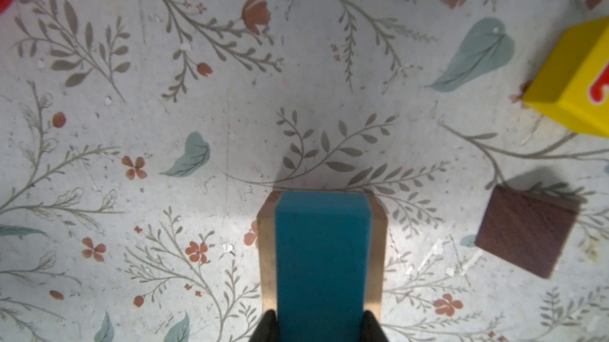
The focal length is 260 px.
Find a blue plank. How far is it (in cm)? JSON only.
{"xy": [321, 221], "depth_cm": 7.7}
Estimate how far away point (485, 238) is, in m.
0.122
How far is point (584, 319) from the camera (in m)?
0.134
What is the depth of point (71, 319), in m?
0.154
